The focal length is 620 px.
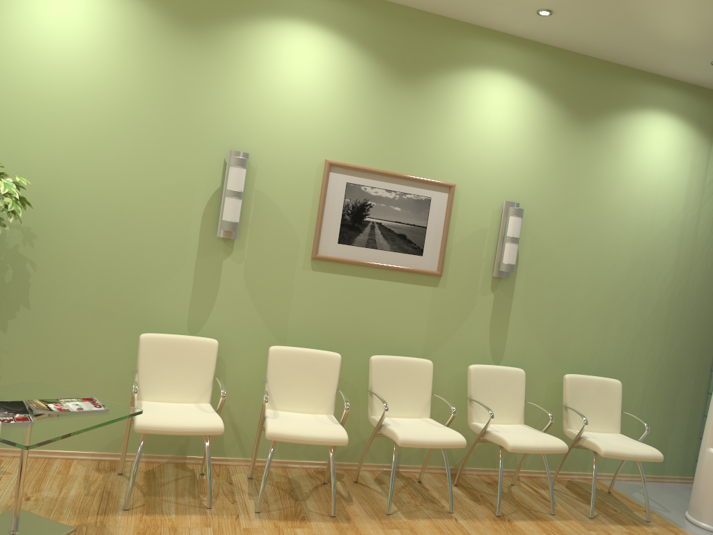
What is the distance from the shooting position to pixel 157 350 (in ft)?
12.7

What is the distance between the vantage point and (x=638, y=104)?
498cm

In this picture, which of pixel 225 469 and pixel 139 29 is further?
pixel 225 469

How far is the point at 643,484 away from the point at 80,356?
12.9 feet

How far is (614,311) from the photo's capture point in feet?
16.6

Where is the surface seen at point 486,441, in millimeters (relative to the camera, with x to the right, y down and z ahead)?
(912, 1221, 4338)

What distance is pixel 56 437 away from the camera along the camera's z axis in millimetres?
2629

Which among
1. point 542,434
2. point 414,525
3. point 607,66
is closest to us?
point 414,525

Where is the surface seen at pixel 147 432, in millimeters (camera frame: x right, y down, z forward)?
(-1131, 897, 3350)

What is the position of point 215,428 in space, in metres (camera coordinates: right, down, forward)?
(-0.80, 0.91, 3.48)

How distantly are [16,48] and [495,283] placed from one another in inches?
141

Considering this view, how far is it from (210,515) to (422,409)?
5.32 ft

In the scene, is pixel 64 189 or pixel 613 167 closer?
pixel 64 189

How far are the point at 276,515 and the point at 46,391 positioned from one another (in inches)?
56.8

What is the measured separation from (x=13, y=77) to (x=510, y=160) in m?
3.39

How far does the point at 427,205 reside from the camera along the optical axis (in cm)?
453

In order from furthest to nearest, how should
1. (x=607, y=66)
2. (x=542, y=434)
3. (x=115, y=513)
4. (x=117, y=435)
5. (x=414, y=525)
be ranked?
(x=607, y=66)
(x=542, y=434)
(x=117, y=435)
(x=414, y=525)
(x=115, y=513)

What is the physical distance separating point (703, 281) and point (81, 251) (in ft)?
16.1

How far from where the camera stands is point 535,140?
4.74 metres

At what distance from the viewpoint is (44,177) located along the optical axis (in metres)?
3.80

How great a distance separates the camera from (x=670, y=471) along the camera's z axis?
5.32 m

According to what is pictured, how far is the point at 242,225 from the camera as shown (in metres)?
4.16

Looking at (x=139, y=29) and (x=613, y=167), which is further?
(x=613, y=167)
